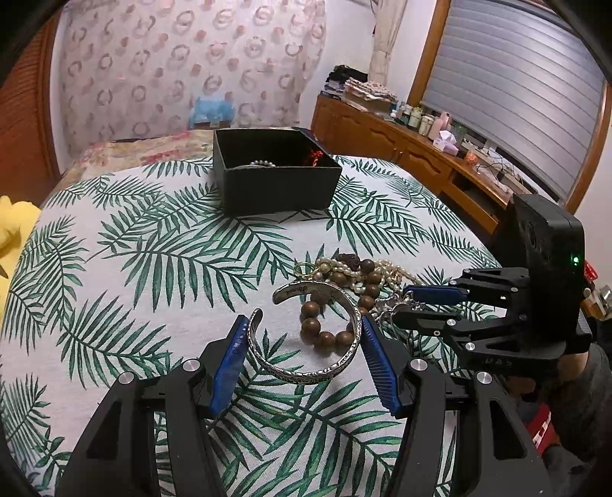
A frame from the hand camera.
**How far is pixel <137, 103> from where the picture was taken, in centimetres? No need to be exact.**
About 120 centimetres

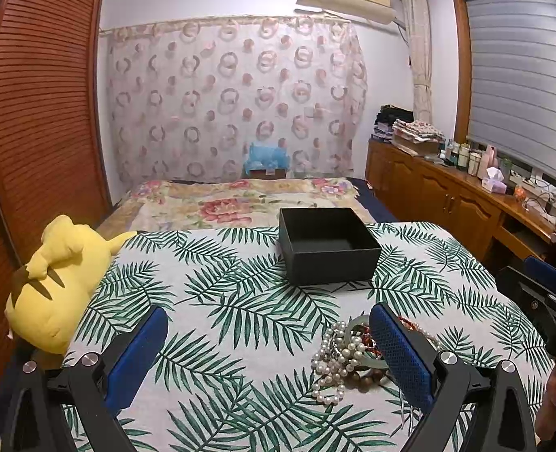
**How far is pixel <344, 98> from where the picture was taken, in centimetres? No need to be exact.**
About 198 centimetres

